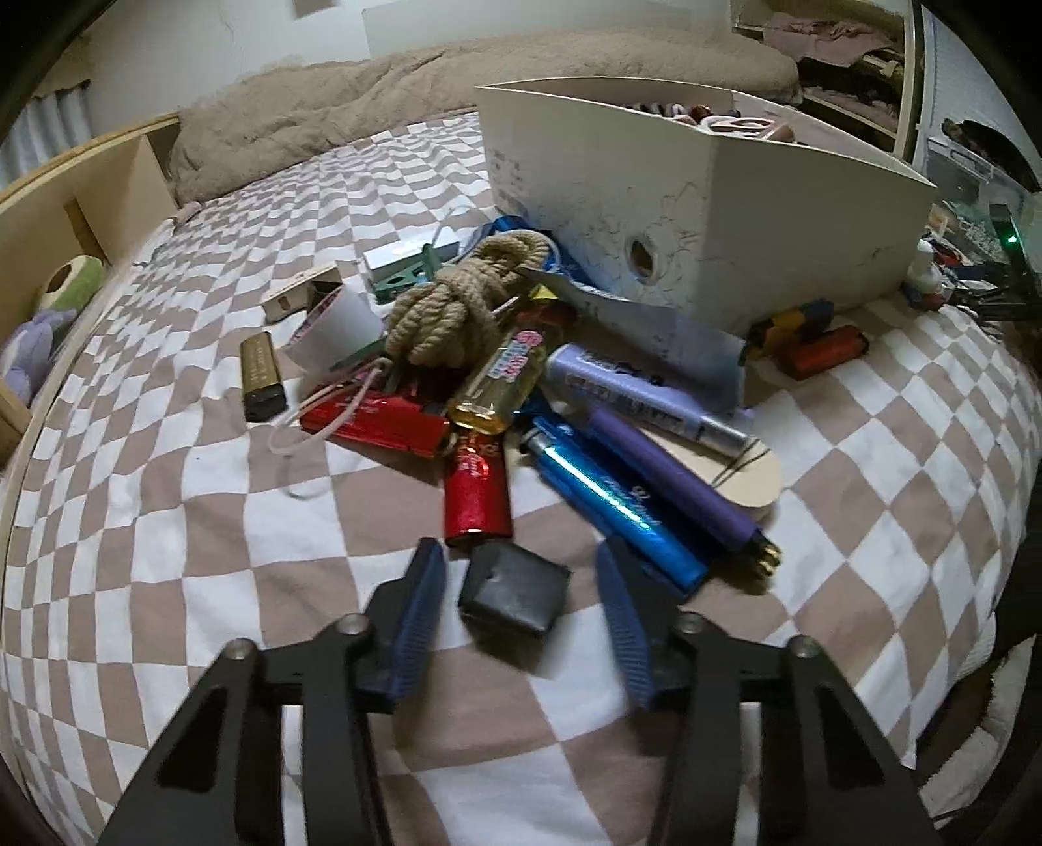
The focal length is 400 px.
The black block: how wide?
0.028 m.
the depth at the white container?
0.110 m.
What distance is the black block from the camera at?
0.097 m.
